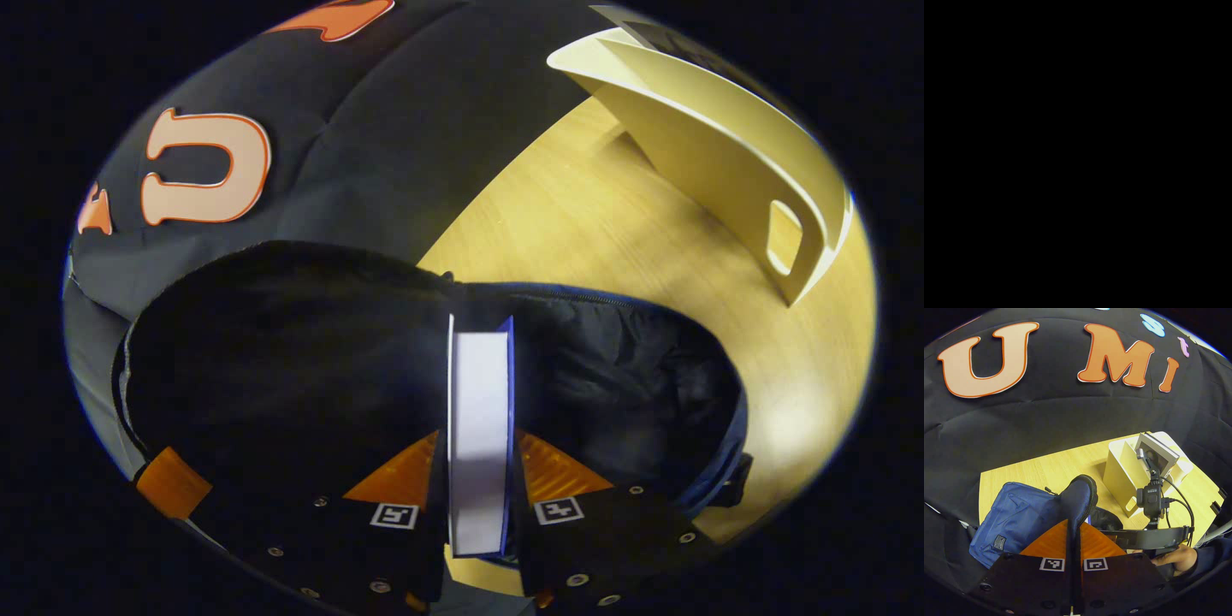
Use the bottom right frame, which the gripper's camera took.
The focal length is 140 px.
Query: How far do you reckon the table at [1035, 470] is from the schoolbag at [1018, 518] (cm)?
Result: 29.7 centimetres.
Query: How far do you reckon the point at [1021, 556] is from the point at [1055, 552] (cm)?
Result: 2.5 centimetres.
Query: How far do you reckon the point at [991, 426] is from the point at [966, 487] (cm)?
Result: 37.4 centimetres.
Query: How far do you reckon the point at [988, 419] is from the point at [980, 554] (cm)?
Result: 48.0 centimetres.
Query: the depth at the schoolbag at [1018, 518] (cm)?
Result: 31.7 centimetres.
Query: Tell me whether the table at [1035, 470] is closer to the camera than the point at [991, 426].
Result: No.
